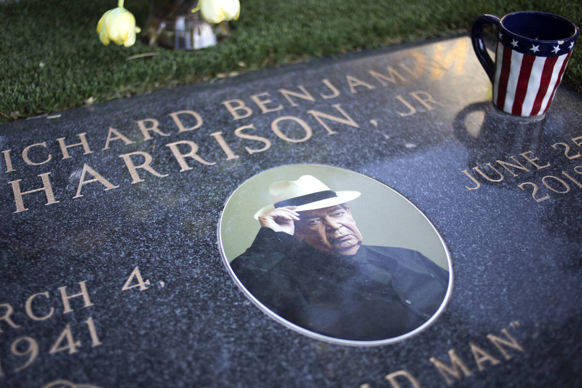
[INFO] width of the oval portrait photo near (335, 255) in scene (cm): 15
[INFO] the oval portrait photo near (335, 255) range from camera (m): 0.64
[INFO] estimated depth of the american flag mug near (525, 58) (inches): 29
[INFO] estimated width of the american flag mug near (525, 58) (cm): 10
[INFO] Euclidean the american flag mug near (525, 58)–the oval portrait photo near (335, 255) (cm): 30
